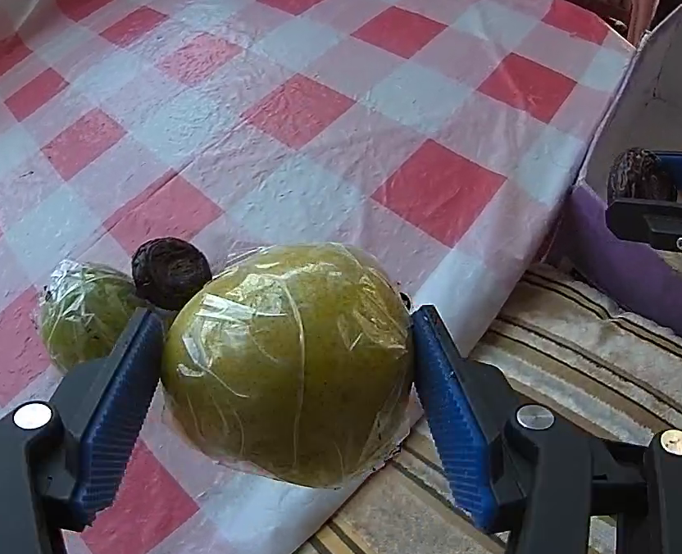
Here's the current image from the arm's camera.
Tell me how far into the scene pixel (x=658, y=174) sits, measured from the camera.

19 centimeters

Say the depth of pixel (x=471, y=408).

9 centimeters

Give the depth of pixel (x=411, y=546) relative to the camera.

17 centimeters

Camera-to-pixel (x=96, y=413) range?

8 centimeters

